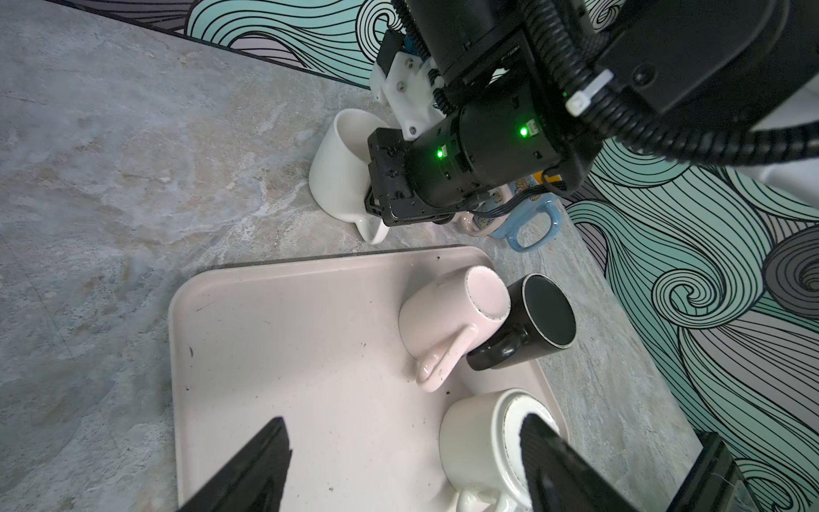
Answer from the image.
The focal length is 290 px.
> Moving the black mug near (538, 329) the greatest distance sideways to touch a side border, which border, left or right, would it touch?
left
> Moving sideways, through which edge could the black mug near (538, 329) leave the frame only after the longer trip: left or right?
left
